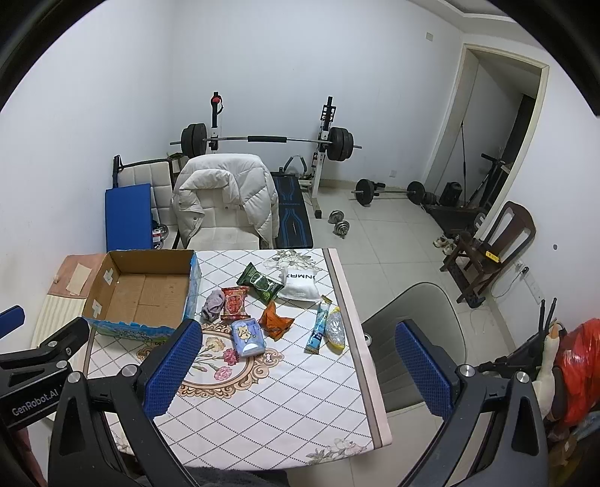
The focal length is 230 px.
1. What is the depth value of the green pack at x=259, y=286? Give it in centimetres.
About 67.6 cm from the camera.
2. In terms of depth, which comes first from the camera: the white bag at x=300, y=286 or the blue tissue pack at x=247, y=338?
The blue tissue pack, I think.
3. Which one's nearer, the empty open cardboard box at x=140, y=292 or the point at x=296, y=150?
the empty open cardboard box at x=140, y=292
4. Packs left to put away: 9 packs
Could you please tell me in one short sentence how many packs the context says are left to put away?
There are 9 packs left to put away.
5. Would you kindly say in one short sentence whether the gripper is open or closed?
The gripper is open.
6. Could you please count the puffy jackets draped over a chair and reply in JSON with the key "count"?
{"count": 1}
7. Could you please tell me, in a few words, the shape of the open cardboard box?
Rectangular, with an open top
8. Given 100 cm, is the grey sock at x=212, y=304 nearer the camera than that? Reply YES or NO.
YES
